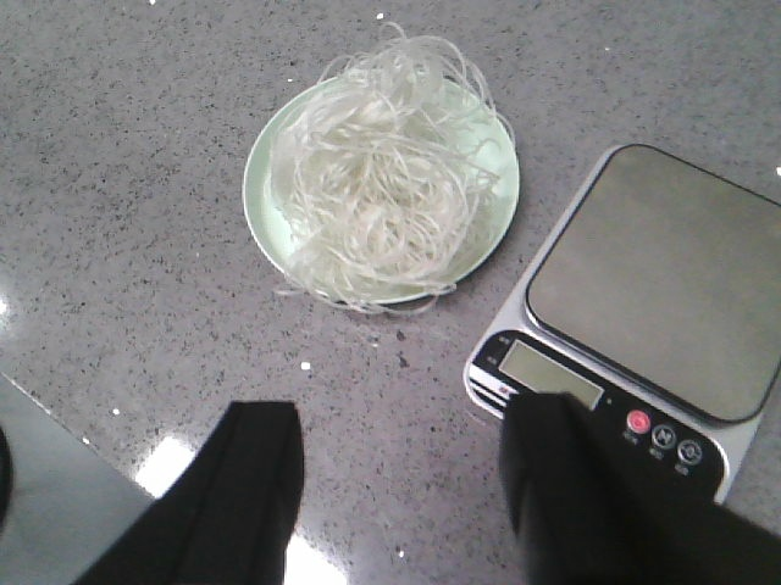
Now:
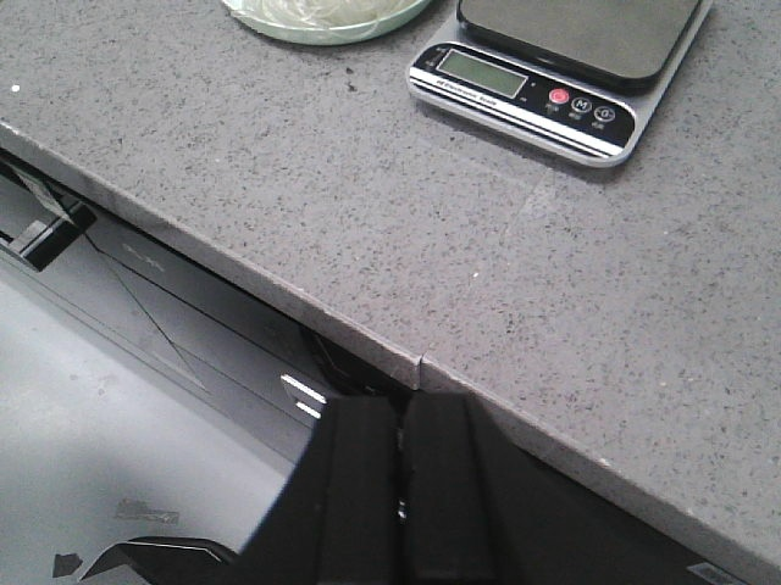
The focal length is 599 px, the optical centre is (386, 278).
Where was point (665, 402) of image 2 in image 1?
out of view
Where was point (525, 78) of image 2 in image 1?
[600, 391]
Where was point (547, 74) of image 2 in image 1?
[626, 386]
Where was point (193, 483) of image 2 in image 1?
hidden
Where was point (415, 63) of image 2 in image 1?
[475, 359]
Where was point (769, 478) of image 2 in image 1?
out of view
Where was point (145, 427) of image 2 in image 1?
hidden
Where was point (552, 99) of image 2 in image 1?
[630, 425]
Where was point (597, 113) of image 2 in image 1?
[681, 451]
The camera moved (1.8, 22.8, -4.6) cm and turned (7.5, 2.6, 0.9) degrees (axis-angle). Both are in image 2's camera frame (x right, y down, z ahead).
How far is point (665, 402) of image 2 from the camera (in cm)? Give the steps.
In image 1: out of view, so can't triangulate
Depth by eye ≈ 28.9 cm
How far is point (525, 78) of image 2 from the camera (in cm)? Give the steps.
In image 1: (600, 391)
Lens distortion: small
Without the rotation = (600, 391) rotated by (-7.5, -2.6, -0.9) degrees = (579, 469)
Disparity in y = 469 - 78 = 391 px
Pixels from centre = 469 - 278 = 191 px
Depth = (focal length × move down - pixels from centre × move ahead) / disparity = (599 × 22.8 - 191 × (-4.6)) / 391 = (13657.2 - (-878.6)) / 391 = 14535.8 / 391 = 37.2 cm
